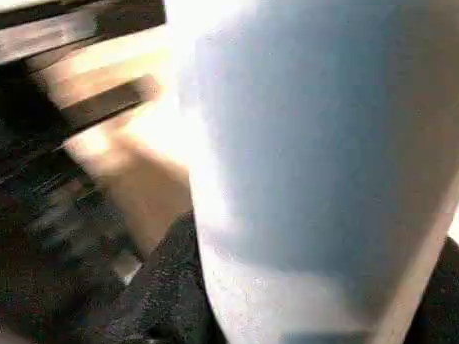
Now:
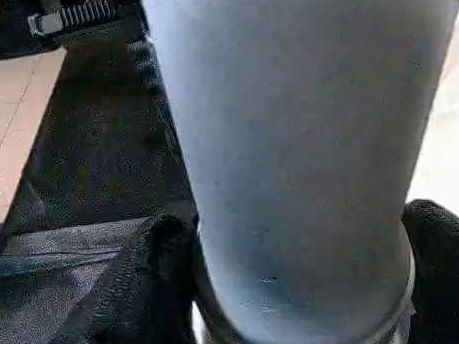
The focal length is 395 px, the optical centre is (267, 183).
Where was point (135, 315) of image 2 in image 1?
on the gripper
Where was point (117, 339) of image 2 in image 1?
on the gripper
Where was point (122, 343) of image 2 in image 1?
on the gripper
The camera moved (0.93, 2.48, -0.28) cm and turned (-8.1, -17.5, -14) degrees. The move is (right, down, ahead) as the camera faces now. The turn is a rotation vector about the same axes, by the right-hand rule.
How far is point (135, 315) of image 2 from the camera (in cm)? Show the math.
Match in image 1: it moves with the camera, so can't triangulate
Estimated depth ≈ 6.5 cm
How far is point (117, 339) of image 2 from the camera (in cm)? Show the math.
Match in image 1: it moves with the camera, so can't triangulate
Estimated depth ≈ 6.0 cm
